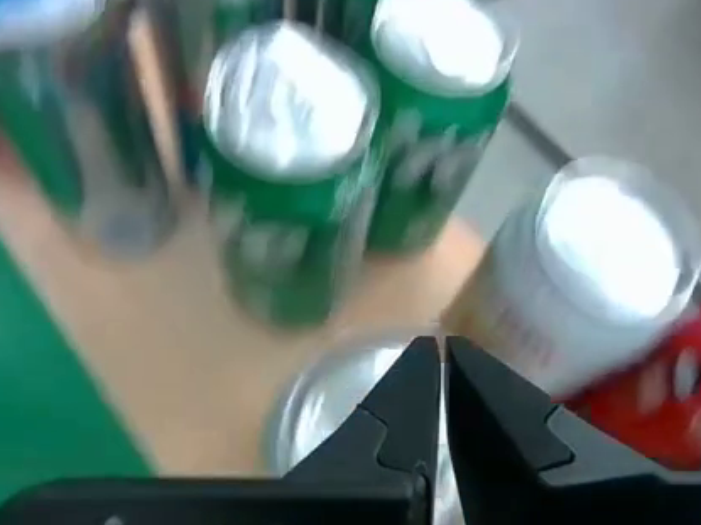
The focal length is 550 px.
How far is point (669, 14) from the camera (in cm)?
216.0
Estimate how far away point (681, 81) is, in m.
1.977
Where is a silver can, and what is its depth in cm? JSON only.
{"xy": [573, 299], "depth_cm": 16.4}
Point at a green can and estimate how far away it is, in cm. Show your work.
Location: (291, 100)
Edges: (213, 176), (377, 172)
Size in pixels = √((377 − 213)² + (176 − 172)²) = 164 px
Physical size ≈ 5.2 cm
Distance from the camera = focal length × physical size / size in pixels = 550 × 5.2 / 164 = 17.4 cm
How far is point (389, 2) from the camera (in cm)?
20.4
